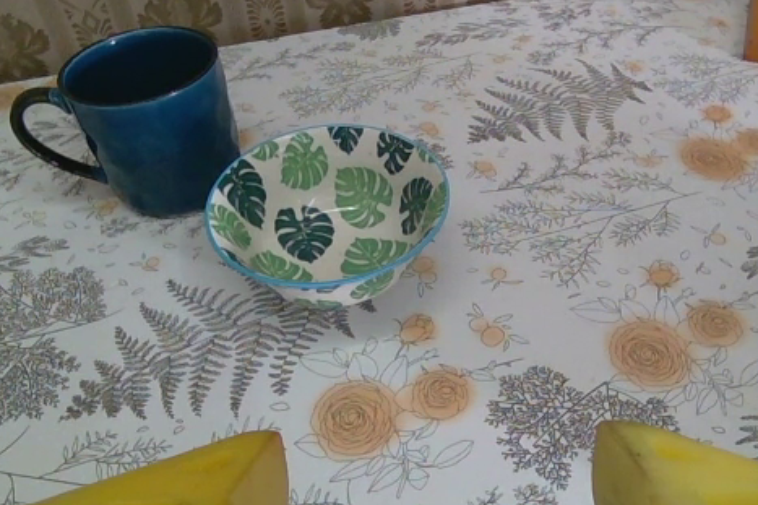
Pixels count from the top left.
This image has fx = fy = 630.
Q: If the centre marker had to be moved to sit on the blue mug, should the marker go right or left?
A: left
Q: Is a rightward sweep from the image centre the one that risks meeting the blue mug?
A: no
